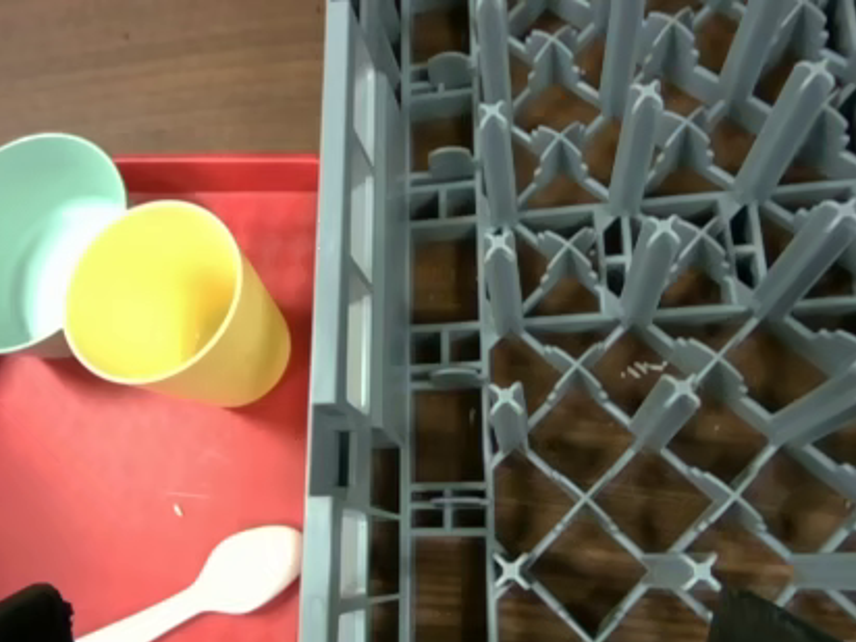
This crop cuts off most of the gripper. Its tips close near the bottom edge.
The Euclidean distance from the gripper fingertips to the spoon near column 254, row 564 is 22.2 centimeters.
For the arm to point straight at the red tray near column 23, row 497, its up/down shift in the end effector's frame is 13.2 centimeters down.
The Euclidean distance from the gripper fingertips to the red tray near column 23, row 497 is 31.6 centimeters.
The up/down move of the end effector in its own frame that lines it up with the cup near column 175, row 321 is 3.9 centimeters down.
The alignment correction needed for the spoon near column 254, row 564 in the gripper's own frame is 6.1 centimeters left and 13.3 centimeters down.
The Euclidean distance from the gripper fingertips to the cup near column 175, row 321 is 25.0 centimeters.
